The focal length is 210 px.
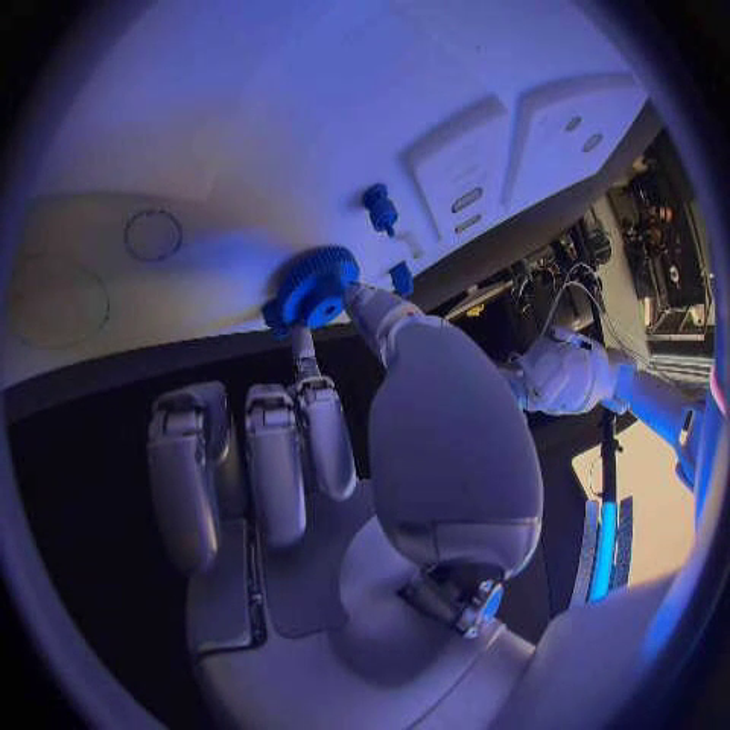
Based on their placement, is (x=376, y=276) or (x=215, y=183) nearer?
(x=215, y=183)

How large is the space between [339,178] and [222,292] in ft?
0.281

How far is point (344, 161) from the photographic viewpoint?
0.227 ft

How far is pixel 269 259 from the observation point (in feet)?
0.341

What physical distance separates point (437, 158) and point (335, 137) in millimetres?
49

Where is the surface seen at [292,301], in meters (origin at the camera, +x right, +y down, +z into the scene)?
(-0.044, -0.033, 0.127)

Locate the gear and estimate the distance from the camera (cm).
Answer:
(314, 286), 12.7 cm

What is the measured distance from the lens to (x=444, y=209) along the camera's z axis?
0.378ft

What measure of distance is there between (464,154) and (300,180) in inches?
3.12

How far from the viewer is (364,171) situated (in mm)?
77

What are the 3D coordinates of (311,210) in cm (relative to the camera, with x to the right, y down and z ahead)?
(-2.4, -6.0, 8.7)

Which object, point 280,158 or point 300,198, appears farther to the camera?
point 300,198

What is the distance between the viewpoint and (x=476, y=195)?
109mm

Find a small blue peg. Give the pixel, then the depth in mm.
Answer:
(382, 207), 91 mm

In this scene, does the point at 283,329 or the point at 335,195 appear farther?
the point at 283,329

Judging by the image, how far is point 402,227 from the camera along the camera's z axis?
13.3 centimetres

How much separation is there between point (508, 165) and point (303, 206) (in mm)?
130

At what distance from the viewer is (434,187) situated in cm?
9.3

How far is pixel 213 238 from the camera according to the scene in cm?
7.0
